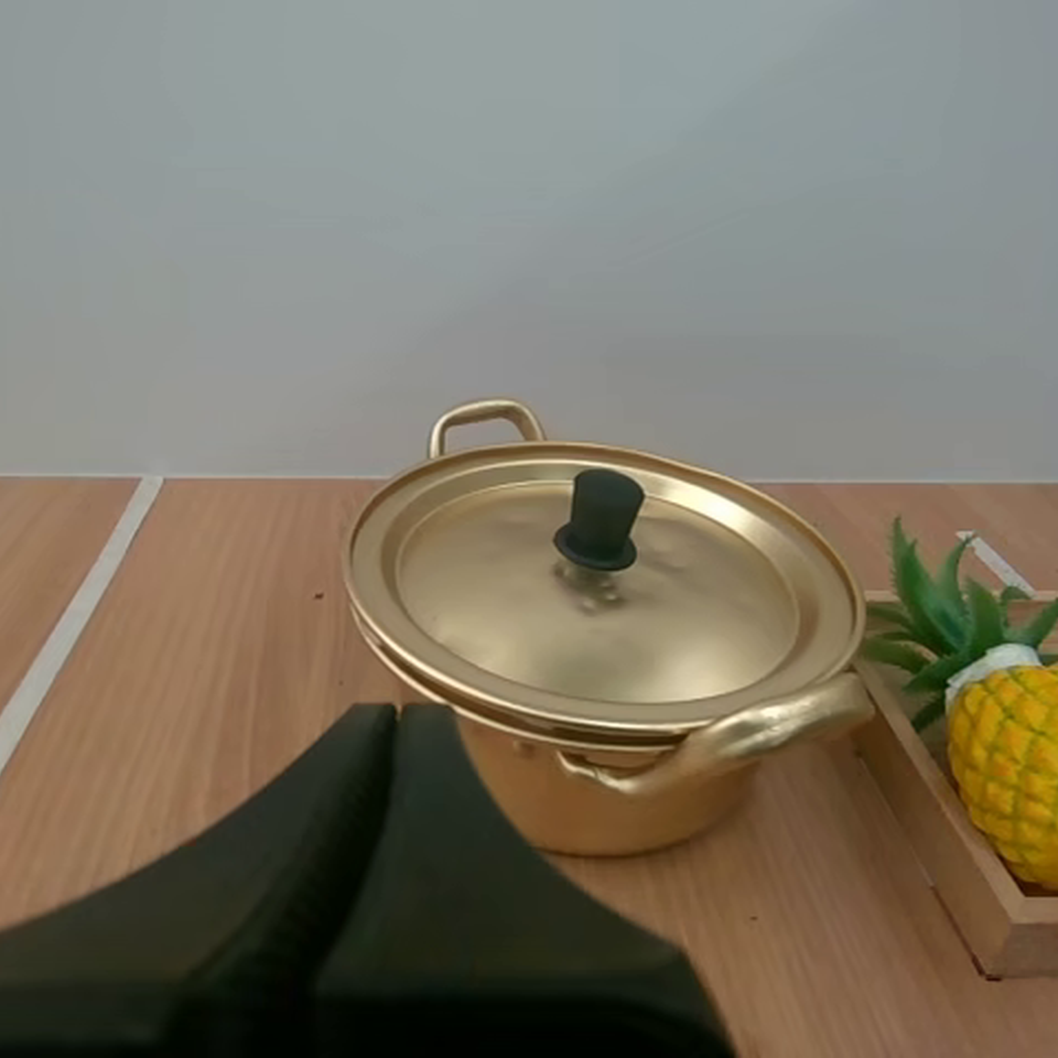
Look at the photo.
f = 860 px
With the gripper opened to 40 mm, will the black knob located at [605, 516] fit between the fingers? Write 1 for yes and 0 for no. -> 1
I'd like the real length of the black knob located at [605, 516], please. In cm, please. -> Approximately 3.2 cm.
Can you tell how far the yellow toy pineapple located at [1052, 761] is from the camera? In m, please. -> Approximately 0.237 m.
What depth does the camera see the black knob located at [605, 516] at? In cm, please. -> Approximately 27.3 cm.
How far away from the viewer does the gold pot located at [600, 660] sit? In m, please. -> Approximately 0.246 m.
